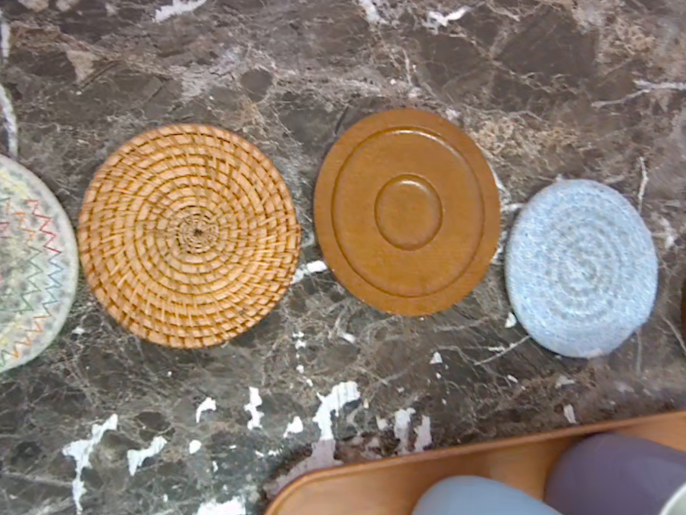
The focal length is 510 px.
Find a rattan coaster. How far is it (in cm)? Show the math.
Pixel: (186, 222)
Edges: (83, 267), (292, 205)
Size in pixels = sqrt((292 - 83)^2 + (267 - 205)^2) = 218 px
True size: about 10.5 cm
Depth = focal length * true size / size in pixels = 510 * 10.5 / 218 = 24.6 cm
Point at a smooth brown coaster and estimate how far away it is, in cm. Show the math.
Pixel: (408, 207)
Edges: (314, 211), (499, 211)
Size in pixels = 499 - 314 = 185 px
True size: about 10.8 cm
Depth = focal length * true size / size in pixels = 510 * 10.8 / 185 = 29.8 cm
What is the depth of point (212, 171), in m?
0.26
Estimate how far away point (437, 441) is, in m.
0.30
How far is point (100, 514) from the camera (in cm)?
24.9
